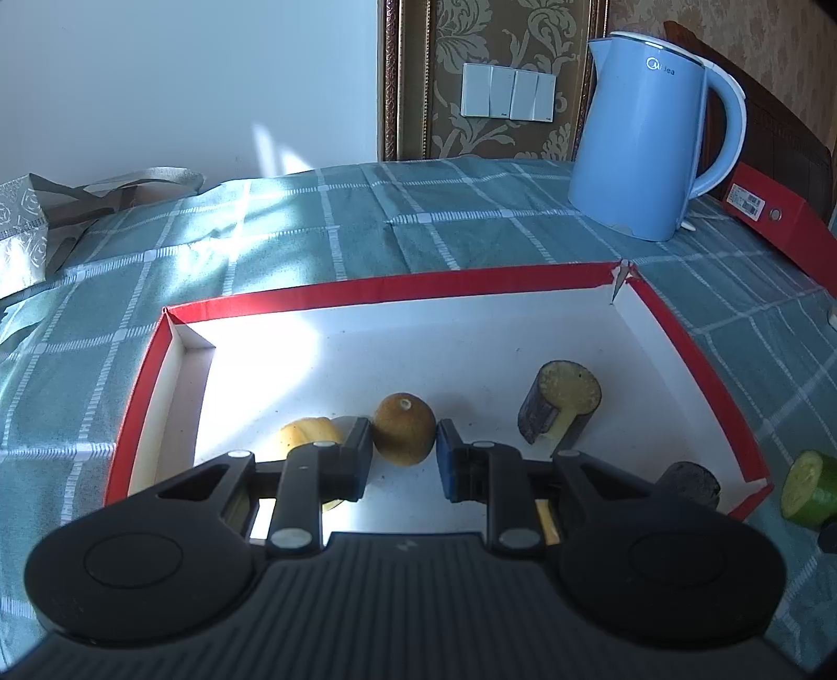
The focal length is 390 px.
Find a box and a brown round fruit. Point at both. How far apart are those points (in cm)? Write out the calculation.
Box: at (230, 369), depth ≈ 21.3 cm
Brown round fruit: at (405, 421), depth ≈ 14.3 cm
Gap across the image ≈ 10.4 cm
Depth gap = 21.3 − 14.3 = 7.0 cm
Distance = √(gap across the image² + depth gap²) = √(10.4² + 7.0²) = 12.5 cm
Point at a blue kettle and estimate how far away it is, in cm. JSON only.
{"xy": [634, 168], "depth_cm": 34.3}
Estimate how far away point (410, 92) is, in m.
0.490
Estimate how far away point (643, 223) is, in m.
0.367
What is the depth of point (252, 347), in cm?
22.6
